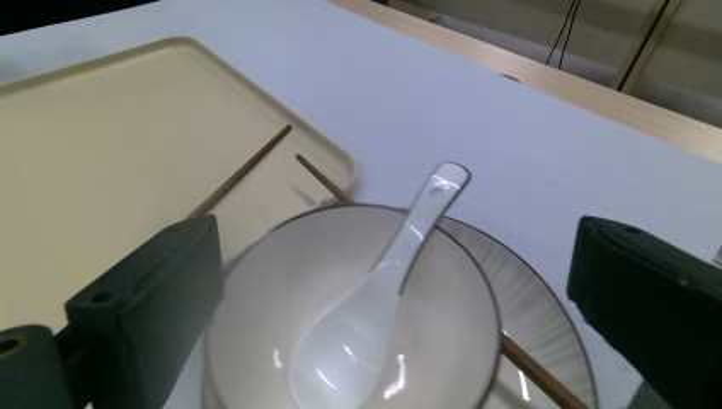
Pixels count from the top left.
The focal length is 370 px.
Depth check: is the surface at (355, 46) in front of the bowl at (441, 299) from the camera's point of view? no
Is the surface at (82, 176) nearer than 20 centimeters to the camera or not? no
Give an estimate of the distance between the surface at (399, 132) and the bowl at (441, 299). approx. 217 millimeters
